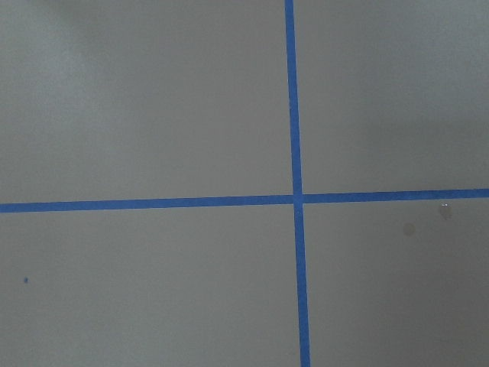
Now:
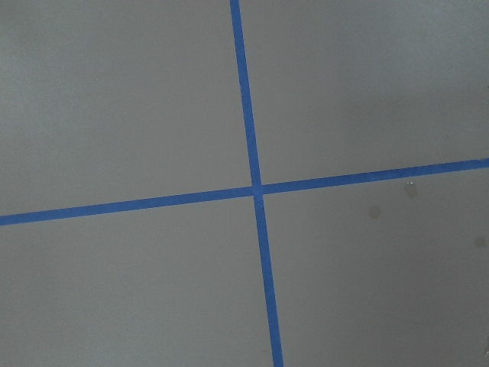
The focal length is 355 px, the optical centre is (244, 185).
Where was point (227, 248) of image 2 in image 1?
[265, 252]
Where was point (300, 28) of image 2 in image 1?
[350, 50]
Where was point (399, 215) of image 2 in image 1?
[432, 234]
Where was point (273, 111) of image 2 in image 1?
[318, 125]
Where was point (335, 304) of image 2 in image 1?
[365, 315]
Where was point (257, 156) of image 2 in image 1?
[300, 166]
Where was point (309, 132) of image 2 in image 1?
[352, 148]
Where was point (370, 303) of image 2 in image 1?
[399, 317]
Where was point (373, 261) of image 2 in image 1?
[404, 276]
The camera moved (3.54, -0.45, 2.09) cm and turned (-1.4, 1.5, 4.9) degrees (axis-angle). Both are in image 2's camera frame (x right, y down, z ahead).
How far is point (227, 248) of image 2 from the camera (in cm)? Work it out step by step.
Match in image 1: (265, 252)
Lens distortion: small
With the camera's turn undone = (265, 252) rotated by (1.4, -1.5, -4.9) degrees = (261, 241)
Parallax in x = 261 − 227 = 34 px
Pixels from centre = 261 − 244 = 17 px
Depth = (focal length × move right − pixels from centre × move ahead) / parallax = (355 × 3.54 − 17 × 2.09) / 34 = (1256.7 − 35.53) / 34 = 1221.17 / 34 = 35.9 cm
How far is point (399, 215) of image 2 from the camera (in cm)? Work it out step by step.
Match in image 1: (432, 234)
Lens distortion: small
With the camera's turn undone = (432, 234) rotated by (1.4, -1.5, -4.9) degrees = (423, 209)
Parallax in x = 423 − 399 = 24 px
Pixels from centre = 423 − 244 = 179 px
Depth = (focal length × move right − pixels from centre × move ahead) / parallax = (355 × 3.54 − 179 × 2.09) / 24 = (1256.7 − 374.11) / 24 = 882.59 / 24 = 36.8 cm
